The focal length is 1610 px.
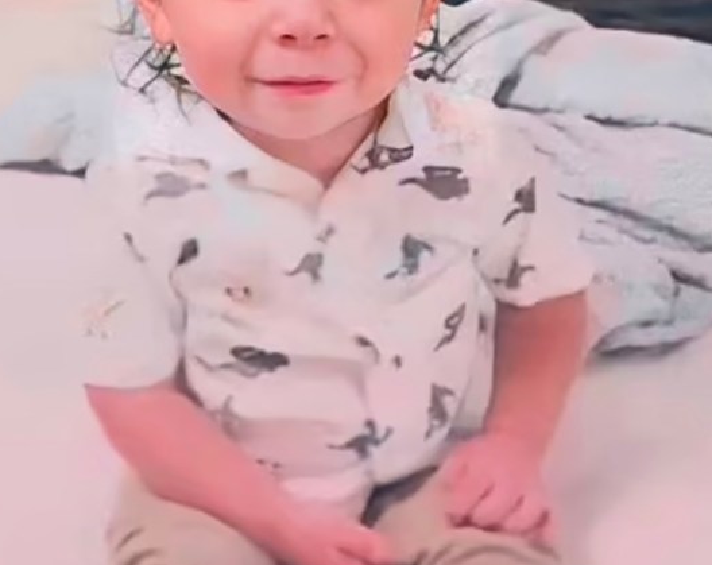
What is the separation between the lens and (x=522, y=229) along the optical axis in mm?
930

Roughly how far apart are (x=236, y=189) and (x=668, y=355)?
37 centimetres

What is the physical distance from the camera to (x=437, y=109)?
0.92 meters

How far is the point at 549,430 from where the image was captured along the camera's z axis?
36.9 inches

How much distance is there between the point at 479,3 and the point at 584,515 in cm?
59

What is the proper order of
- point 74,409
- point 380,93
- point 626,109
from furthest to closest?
point 626,109
point 74,409
point 380,93

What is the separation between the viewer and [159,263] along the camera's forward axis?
0.89 m

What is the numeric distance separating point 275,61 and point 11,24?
93 cm

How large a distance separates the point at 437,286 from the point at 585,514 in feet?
0.52

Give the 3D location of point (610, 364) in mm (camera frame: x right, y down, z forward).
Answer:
(171, 55, 1084)

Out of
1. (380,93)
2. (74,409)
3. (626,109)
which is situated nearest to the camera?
(380,93)

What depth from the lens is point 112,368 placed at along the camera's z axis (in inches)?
35.0

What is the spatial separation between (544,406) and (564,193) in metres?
0.31

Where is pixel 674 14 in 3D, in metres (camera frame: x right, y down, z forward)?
(0.31, -0.26, 1.56)

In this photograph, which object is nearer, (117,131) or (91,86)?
(117,131)

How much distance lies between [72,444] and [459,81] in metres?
0.47

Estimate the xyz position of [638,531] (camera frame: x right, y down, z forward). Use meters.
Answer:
(0.16, 0.14, 0.91)

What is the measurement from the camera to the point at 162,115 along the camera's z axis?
909 mm

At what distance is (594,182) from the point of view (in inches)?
47.8

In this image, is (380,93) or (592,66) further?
(592,66)

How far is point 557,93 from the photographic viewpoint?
128 cm

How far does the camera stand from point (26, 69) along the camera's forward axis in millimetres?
1531

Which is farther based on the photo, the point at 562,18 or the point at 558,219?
the point at 562,18
